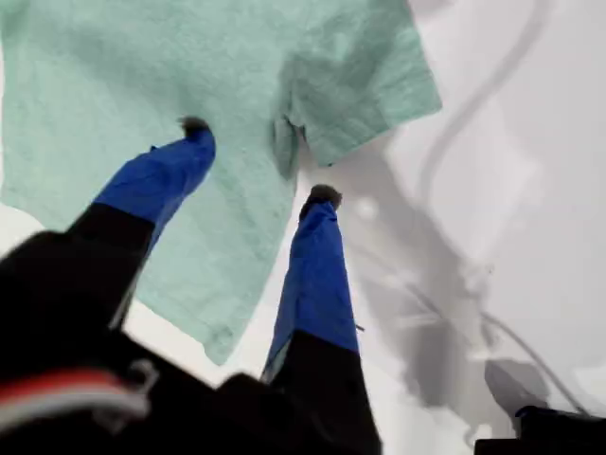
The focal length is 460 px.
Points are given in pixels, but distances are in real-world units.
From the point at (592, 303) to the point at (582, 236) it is 4.0 centimeters.
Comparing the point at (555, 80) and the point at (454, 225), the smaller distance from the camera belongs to the point at (555, 80).
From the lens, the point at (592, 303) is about 26.5 centimeters away.
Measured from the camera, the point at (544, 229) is 26.2 centimeters away.
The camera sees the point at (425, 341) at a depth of 31.1 centimeters.
